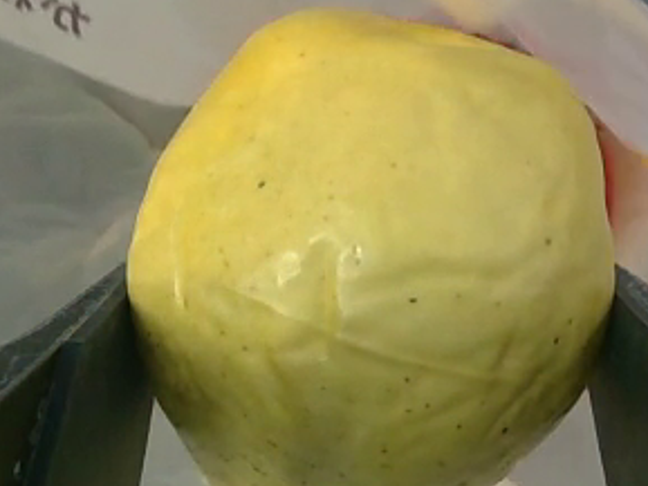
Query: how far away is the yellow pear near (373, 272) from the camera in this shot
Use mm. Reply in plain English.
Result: That's 106 mm.
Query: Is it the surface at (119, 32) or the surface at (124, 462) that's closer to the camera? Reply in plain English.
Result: The surface at (124, 462) is closer.
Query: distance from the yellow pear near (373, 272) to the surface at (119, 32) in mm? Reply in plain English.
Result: It comes to 135 mm.
